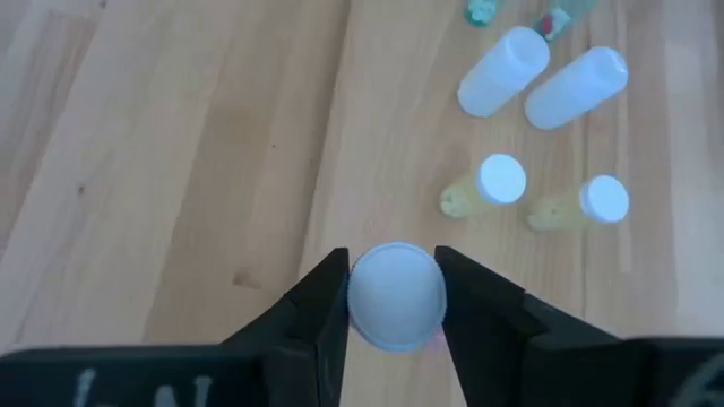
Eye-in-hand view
dist the surface at <268, 118> to the surface at <18, 329>:
8.2 inches.
distance from camera to the surface at <646, 358>:
1.5 inches.
nearest to cam (the surface at <108, 284>|the surface at <606, 27>):
The surface at <108, 284>.
the surface at <268, 118> observed depth:
11.2 inches.
